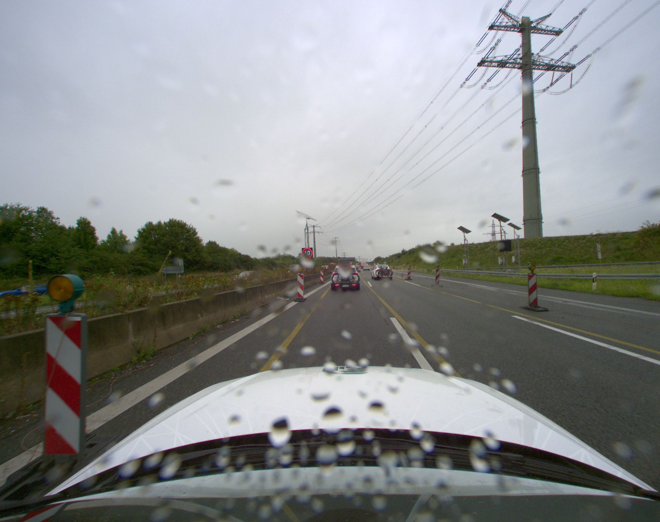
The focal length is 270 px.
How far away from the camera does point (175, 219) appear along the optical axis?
2304 inches

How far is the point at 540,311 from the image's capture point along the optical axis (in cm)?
818

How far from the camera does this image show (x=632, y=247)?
37551mm

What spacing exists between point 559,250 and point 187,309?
57532 mm

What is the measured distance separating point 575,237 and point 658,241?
33.5 ft

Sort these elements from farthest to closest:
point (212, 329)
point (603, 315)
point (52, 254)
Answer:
1. point (52, 254)
2. point (603, 315)
3. point (212, 329)

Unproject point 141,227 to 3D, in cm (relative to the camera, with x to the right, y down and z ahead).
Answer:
(-3615, -620, 5373)

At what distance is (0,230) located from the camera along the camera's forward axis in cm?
3850

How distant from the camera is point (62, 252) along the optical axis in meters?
40.6

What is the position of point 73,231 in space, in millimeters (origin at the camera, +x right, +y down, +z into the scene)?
(-43737, -4940, 48418)

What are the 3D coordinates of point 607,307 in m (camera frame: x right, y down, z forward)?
(9.09, 1.50, 8.51)

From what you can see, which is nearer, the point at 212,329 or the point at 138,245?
the point at 212,329

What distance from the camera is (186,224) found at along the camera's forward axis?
5833cm

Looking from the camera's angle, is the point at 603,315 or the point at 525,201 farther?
the point at 525,201

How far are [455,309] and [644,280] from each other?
1280 centimetres

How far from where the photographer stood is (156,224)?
55.8m

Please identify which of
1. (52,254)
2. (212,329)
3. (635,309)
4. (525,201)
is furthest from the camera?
(525,201)

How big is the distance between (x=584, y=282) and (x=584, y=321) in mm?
12906

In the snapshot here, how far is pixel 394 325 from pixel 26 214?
190ft

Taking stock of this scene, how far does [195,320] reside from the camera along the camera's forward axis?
6.37m

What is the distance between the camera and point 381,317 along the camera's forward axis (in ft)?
25.5

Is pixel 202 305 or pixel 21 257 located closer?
pixel 202 305

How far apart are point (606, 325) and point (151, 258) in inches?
2422
